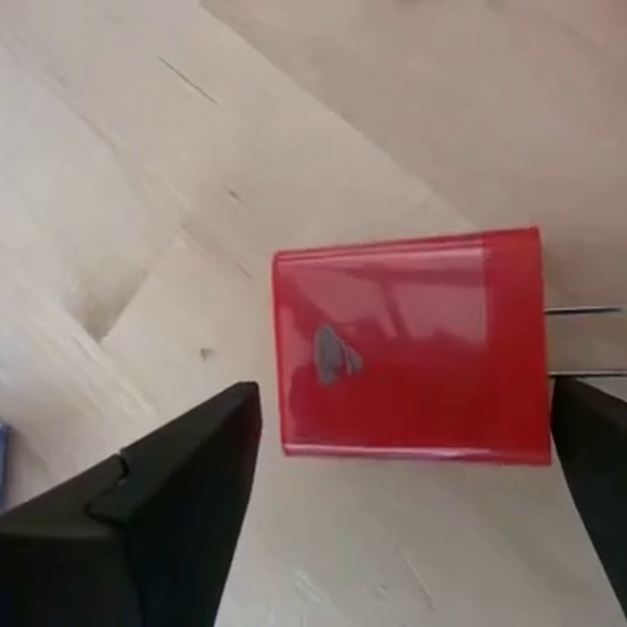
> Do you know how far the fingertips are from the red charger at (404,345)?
The gap is 1.2 centimetres.
